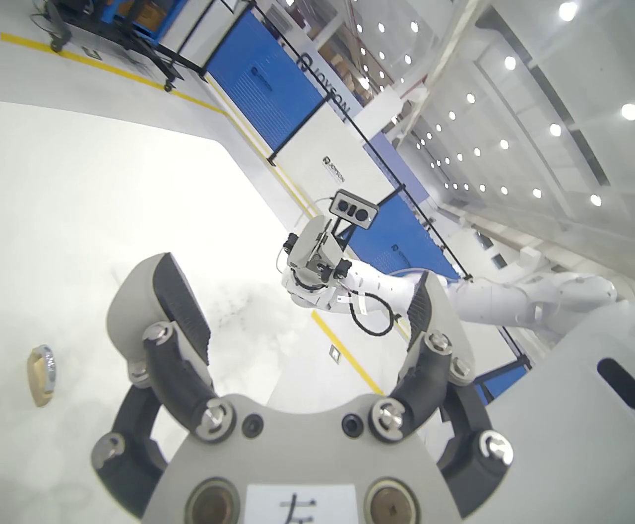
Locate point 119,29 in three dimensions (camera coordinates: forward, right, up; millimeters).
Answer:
(1730, -1562, 1919)

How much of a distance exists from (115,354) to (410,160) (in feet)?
24.457

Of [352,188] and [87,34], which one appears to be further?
[352,188]

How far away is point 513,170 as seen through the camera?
482.8cm

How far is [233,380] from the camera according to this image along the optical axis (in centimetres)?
35.6

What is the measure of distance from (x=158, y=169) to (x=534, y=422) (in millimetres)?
740

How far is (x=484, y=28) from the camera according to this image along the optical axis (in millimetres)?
3060

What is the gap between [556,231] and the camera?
4.684 meters

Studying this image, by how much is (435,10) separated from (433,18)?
125 mm

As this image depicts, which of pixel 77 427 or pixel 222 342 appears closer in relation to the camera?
pixel 77 427

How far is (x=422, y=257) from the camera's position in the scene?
311.6cm

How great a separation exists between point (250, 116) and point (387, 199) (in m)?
2.123

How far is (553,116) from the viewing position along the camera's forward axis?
3172mm

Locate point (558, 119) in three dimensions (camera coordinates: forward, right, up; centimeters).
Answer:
(312.1, 368.8, 208.6)

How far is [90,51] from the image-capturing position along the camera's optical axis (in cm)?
155.9

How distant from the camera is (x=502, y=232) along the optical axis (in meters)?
5.427

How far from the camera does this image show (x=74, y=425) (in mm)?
198

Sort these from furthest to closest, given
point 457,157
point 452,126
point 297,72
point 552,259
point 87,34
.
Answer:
point 457,157 > point 452,126 > point 552,259 > point 297,72 > point 87,34

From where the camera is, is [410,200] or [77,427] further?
[410,200]

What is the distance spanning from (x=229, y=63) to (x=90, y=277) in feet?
12.373

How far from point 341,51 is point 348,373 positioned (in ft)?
23.890

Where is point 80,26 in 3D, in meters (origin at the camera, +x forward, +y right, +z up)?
(1.402, -1.599, 1.644)

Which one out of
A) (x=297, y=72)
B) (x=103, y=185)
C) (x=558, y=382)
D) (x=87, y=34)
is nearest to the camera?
(x=558, y=382)
